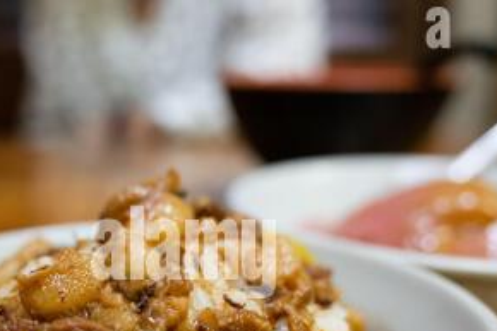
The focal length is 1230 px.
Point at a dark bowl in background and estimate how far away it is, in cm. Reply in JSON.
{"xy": [338, 110], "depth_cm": 86.8}
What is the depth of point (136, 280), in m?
0.443
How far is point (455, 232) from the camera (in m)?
0.661
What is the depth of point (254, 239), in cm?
49.0
